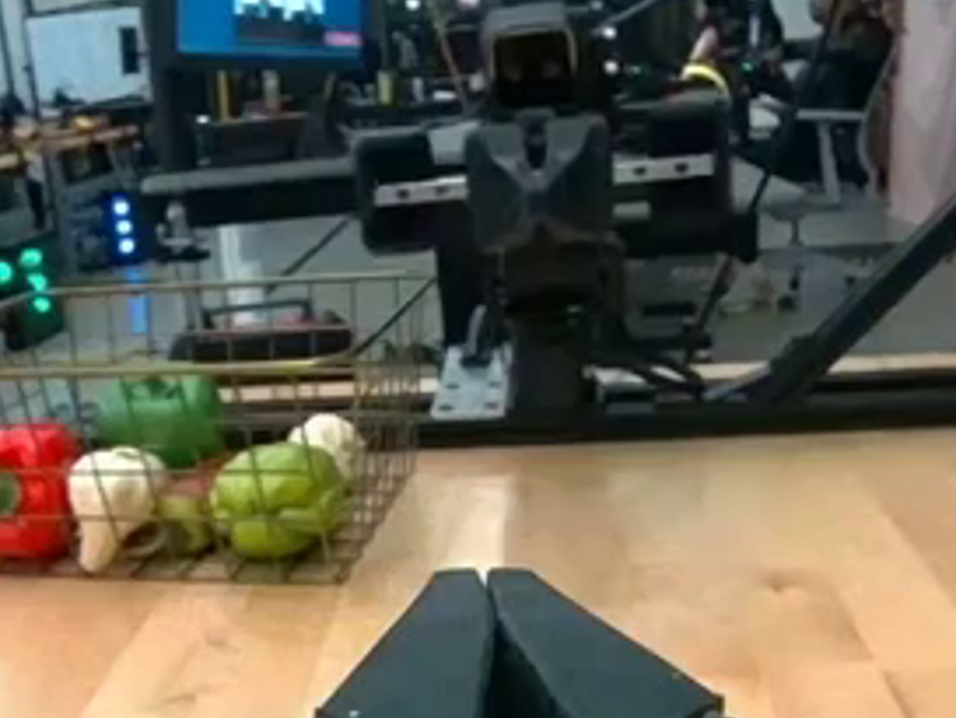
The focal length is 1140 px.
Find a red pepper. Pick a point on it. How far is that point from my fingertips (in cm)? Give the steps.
Where the fingertips would meet: at (493, 641), depth ≈ 11.0 cm
Red pepper: at (8, 460), depth ≈ 62.4 cm
Ahead = object depth − fingertip depth = 62.4 − 11.0 = 51.4 cm
Right of the fingertips ≈ -21.8 cm
Down from the fingertips ≈ -0.9 cm
Total distance = √(ahead² + right² + down²) = √(51.4² + (-21.8)² + (-0.9)²) = 55.8 cm
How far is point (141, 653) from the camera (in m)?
0.53
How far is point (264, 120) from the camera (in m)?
1.46
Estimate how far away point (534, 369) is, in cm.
75.8
